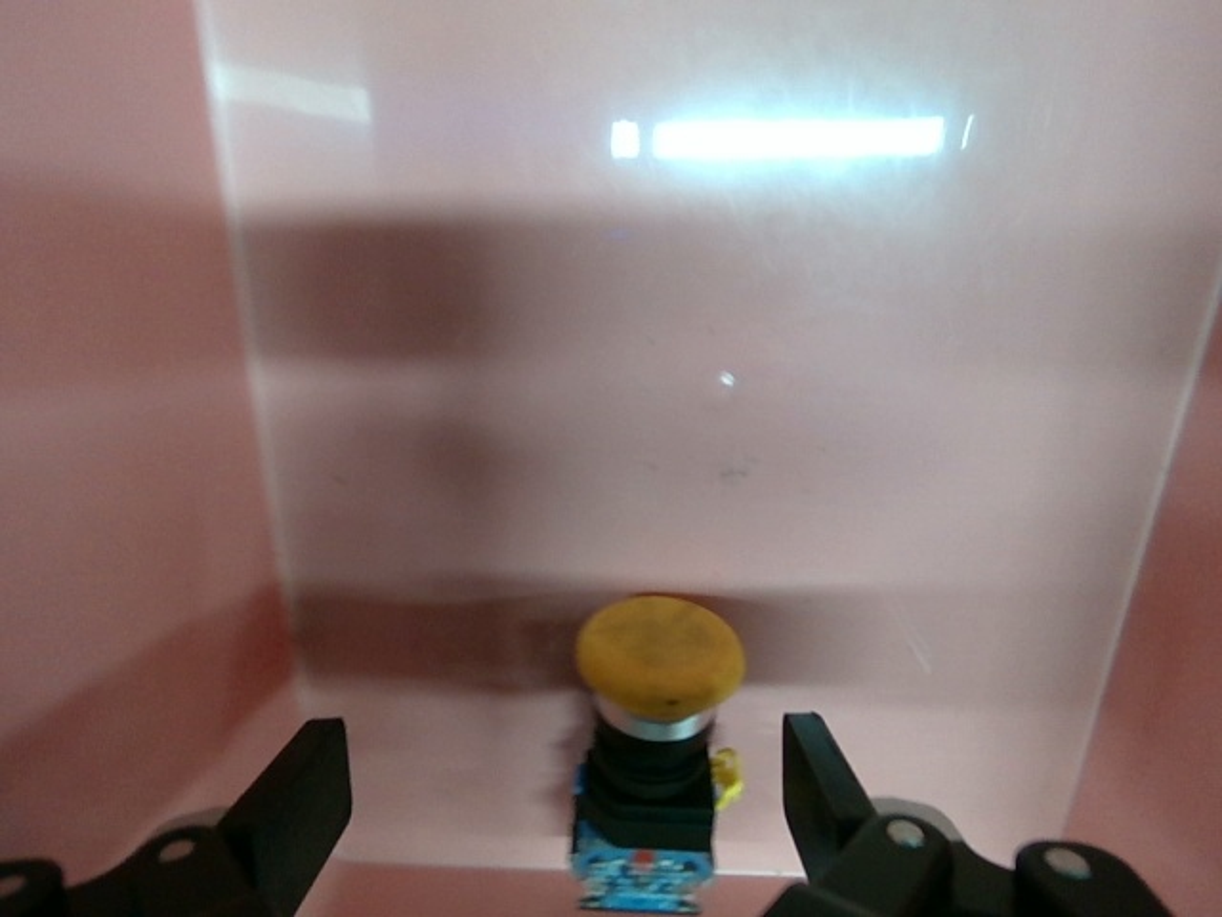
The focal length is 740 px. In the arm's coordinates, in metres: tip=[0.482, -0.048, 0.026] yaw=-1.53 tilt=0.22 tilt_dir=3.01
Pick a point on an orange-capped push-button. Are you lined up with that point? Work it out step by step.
Orange-capped push-button: pixel (655, 738)
Going straight down, the gripper lands at: (577, 649)
Gap right in the image ≈ 0.020 m
Gap up in the image ≈ -0.003 m
Image right, in the arm's axes = (cos(yaw), sin(yaw)) = (cos(-1.53), sin(-1.53)) = (0.041, -0.999)
Image up, in the arm's axes = (-sin(yaw), cos(yaw)) = (0.999, 0.041)
Move = gap right * image right + gap up * image up = 0.020 * (0.041, -0.999) + (-0.003) * (0.999, 0.041) = (-0.002, -0.020) m
Goal = tip + move = (0.482, -0.048) + (-0.002, -0.020) = (0.480, -0.068) m
Length of the move = sqrt((-0.002)^2 + (-0.020)^2) = 0.02010 m
Lined up (within 0.02 m)? 0.02010 >= 0.02, so no
